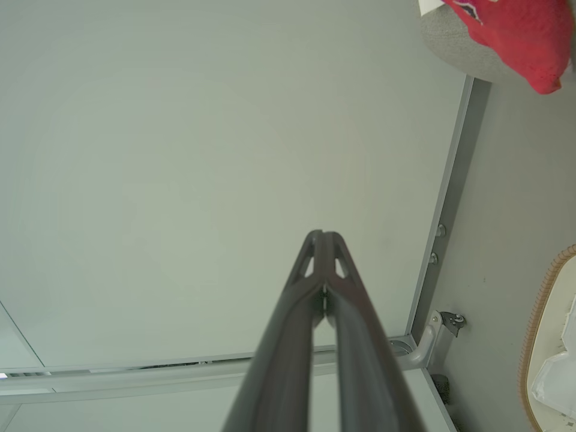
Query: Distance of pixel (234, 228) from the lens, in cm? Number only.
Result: 77.2
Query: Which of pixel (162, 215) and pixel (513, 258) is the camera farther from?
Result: pixel (162, 215)
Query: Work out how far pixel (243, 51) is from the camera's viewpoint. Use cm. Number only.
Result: 61.0
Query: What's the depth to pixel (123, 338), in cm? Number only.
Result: 90.6
